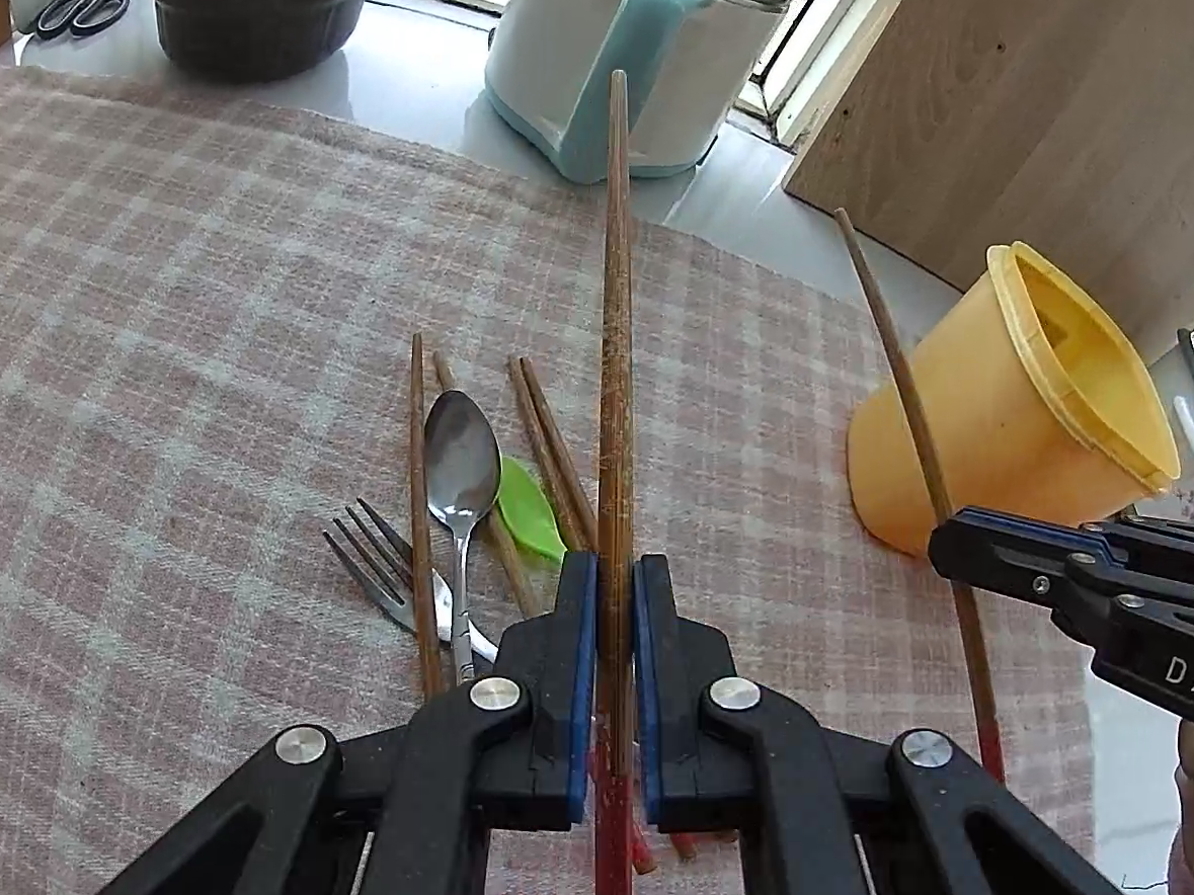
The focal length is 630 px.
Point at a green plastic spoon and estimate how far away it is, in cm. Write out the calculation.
Position in the image: (520, 498)
Edge pixels: (501, 466), (551, 559)
Apparent size = sqrt((551 - 501)^2 + (559 - 466)^2) = 106 px
Actual size ≈ 4.1 cm
Depth = focal length * actual size / apparent size = 630 * 4.1 / 106 = 24.4 cm
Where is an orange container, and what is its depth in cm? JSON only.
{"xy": [1043, 411], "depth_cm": 20.0}
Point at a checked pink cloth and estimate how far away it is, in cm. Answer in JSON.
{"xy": [103, 329], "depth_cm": 20.3}
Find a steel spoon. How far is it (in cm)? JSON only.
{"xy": [458, 438], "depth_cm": 22.9}
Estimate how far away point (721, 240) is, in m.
0.39
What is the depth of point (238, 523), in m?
0.19
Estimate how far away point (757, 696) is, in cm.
7.6
